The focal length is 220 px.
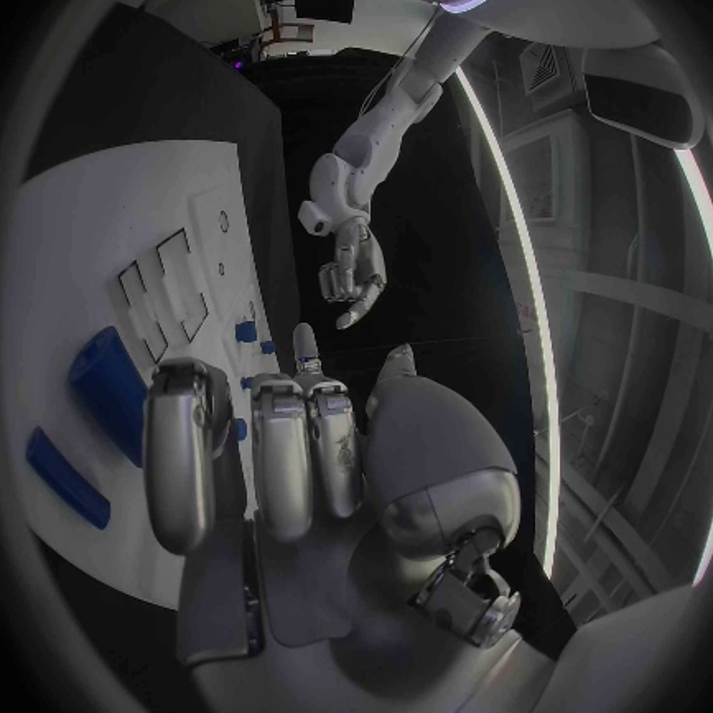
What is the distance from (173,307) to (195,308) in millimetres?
27

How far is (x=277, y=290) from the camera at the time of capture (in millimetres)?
536

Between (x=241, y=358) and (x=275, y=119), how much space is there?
0.549 m

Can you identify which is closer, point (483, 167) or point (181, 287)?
point (181, 287)

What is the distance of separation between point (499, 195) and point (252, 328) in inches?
110.69

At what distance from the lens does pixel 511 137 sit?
65.49 inches

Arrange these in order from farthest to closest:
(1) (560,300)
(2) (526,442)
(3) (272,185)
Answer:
(1) (560,300) > (2) (526,442) > (3) (272,185)

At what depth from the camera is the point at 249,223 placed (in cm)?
33.1

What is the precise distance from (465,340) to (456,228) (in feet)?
1.562

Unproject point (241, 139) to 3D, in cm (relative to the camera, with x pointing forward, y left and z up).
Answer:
(26.3, 18.9, 27.9)

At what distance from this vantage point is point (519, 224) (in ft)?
4.318

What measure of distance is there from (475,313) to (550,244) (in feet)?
5.496

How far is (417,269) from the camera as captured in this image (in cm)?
97.3

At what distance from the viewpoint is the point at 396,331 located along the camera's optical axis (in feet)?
3.135

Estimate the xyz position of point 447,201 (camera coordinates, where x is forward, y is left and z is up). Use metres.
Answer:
(1.011, -0.479, 0.664)

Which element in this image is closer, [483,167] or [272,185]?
[272,185]

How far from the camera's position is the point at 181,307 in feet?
0.470

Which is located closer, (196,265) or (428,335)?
(196,265)

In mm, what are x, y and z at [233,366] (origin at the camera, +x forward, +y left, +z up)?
(263, 161, -10)

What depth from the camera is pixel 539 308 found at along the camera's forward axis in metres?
1.317

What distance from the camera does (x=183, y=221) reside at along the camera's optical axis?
0.504ft

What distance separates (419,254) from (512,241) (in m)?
1.820

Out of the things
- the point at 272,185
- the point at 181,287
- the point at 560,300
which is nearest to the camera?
the point at 181,287
